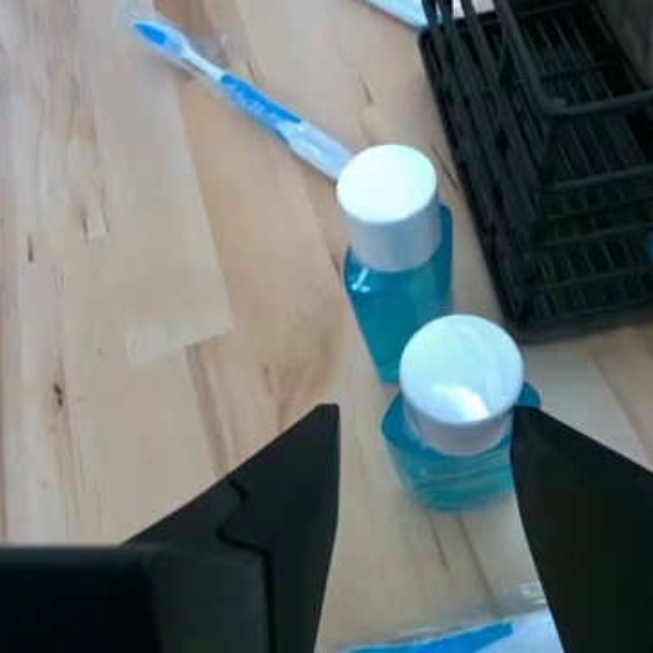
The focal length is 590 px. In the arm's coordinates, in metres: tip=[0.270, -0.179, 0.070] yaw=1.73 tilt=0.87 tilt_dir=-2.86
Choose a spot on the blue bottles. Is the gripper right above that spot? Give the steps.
Blue bottles: at (427, 361)
Where the gripper would land: (427, 427)
Offset right in the image ≈ 0.001 m
Offset up in the image ≈ 0.010 m
Image right, in the arm's axes = (cos(yaw), sin(yaw)) = (cos(1.73), sin(1.73)) = (-0.159, 0.987)
Image up, in the arm's axes = (-sin(yaw), cos(yaw)) = (-0.987, -0.159)
Move = offset right × image right + offset up × image up = 0.001 × (-0.159, 0.987) + 0.010 × (-0.987, -0.159) = (-0.010, -0.001) m
Target = tip + move = (0.270, -0.179) + (-0.010, -0.001) = (0.260, -0.180) m
Distance to move = √((-0.010)² + (-0.001)²) = 0.010 m
Lined up (within 0.02 m)? 0.010 < 0.02, so yes
